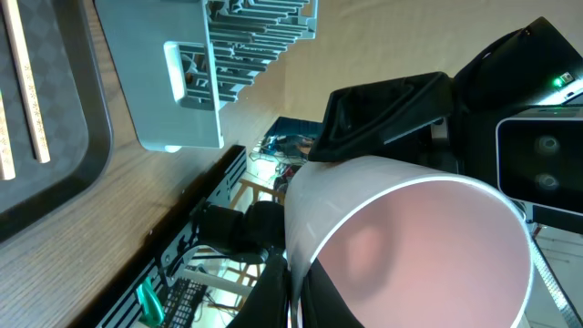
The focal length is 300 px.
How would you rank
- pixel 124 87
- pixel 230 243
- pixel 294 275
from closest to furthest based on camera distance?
pixel 294 275 → pixel 124 87 → pixel 230 243

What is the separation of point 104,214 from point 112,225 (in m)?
0.02

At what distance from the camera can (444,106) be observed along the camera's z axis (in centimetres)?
14.6

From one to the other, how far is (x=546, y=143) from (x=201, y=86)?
0.859ft

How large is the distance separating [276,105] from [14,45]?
0.67m

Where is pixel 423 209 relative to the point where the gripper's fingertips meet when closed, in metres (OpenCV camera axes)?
(0.053, -0.016, 0.025)

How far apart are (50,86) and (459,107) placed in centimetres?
28.4

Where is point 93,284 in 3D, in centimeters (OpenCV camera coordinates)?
(-21.0, 12.6, 30.7)

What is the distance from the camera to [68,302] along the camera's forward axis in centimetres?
28.1

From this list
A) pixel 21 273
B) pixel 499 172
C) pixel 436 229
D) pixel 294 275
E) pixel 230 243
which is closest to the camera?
pixel 294 275

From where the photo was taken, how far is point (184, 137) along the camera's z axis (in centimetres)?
31.7

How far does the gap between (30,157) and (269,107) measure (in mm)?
592

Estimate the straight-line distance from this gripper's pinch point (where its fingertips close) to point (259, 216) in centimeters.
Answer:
33.2

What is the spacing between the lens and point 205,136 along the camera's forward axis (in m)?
0.31

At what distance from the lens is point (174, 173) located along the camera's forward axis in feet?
1.36

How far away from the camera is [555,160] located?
12.6 cm

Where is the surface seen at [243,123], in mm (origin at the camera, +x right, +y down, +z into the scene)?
(-107, -87, 630)

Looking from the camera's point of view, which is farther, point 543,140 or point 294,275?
point 543,140

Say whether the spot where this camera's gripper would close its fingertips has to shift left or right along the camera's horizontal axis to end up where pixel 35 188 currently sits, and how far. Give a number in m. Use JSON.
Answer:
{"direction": "left", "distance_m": 0.200}

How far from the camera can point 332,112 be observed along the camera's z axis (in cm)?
15.9

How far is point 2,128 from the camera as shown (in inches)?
7.76

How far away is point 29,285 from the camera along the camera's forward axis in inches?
9.48

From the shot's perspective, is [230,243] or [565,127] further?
[230,243]

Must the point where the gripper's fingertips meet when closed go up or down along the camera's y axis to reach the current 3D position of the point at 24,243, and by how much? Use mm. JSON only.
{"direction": "down", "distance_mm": 28}

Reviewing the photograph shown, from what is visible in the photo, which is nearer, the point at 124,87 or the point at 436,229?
the point at 436,229

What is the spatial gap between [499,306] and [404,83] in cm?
10.0

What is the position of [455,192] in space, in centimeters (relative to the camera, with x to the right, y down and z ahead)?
(5.6, 1.0, 10.2)
